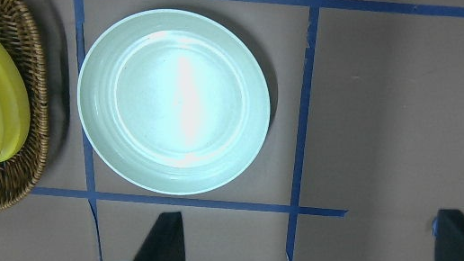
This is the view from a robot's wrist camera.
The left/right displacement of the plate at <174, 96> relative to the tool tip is 12.7 centimetres to the left.
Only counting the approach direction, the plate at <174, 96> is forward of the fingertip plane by 28.7 centimetres.
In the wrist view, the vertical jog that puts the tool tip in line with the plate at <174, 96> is 0.2 centimetres up.
